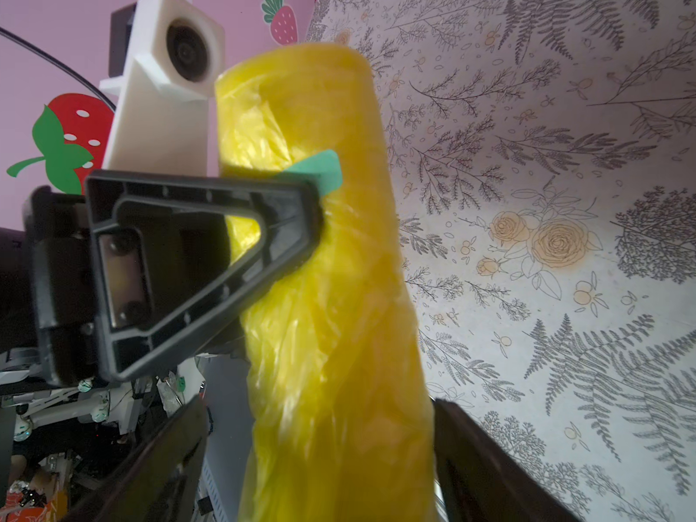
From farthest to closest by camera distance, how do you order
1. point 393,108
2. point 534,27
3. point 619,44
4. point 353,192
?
1. point 393,108
2. point 534,27
3. point 619,44
4. point 353,192

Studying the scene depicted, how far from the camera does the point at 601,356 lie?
24.8 centimetres

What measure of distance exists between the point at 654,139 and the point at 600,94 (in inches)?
2.05

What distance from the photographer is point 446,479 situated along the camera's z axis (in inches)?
3.62

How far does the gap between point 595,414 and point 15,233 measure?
38.0 centimetres

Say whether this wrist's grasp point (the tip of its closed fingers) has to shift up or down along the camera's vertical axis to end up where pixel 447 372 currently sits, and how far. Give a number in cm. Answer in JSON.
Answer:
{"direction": "down", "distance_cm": 5.8}

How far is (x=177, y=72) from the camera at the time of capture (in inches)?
4.24

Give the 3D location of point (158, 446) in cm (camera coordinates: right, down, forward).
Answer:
(-5.0, 4.6, 7.3)

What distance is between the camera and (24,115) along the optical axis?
373mm

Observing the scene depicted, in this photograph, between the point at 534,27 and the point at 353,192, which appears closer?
the point at 353,192

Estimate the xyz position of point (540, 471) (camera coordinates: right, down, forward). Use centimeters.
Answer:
(15.7, 16.2, 26.5)

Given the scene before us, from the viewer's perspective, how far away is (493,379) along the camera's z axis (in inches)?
11.52

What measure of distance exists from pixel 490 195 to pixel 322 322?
28.2cm

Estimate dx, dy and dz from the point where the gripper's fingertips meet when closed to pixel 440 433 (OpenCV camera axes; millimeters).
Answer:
(39, 2, 1)

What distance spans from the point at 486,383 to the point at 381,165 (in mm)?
272

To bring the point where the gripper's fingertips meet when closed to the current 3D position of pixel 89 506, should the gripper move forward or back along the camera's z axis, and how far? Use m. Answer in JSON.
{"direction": "back", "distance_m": 0.040}

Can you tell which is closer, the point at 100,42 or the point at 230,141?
the point at 230,141

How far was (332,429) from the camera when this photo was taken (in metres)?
0.078

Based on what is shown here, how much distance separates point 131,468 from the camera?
6.5cm

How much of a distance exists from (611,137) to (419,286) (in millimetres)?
197

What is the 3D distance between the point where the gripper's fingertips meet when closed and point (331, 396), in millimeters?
23

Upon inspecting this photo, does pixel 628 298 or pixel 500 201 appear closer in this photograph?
pixel 628 298

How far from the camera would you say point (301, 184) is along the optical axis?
0.275 feet

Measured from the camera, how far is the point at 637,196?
0.243m

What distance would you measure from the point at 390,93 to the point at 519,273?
0.887 ft

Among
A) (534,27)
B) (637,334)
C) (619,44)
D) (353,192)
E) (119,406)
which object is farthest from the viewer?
(119,406)

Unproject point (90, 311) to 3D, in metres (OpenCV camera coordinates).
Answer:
(-0.098, 0.018, 0.101)
